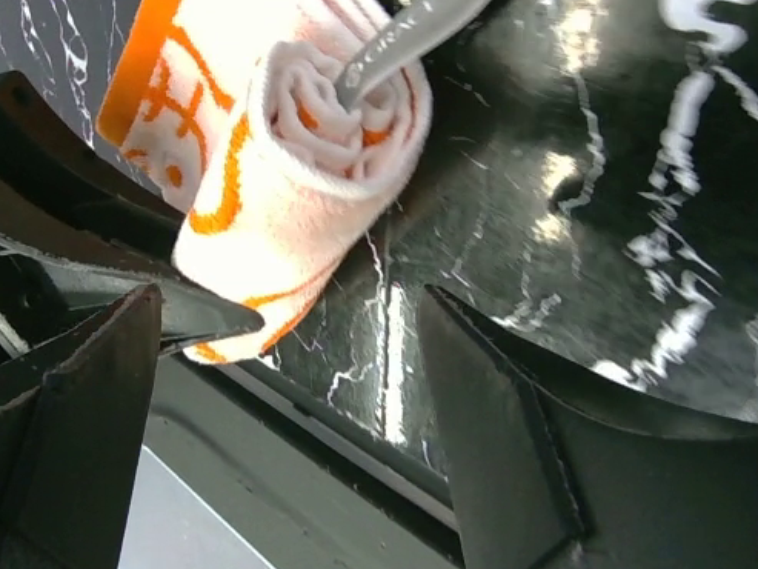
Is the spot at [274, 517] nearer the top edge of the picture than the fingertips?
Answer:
no
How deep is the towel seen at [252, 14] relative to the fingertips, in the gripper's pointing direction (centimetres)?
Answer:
9.2 cm
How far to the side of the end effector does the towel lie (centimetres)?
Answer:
left 1.1 cm
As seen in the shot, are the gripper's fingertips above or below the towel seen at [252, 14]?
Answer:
below
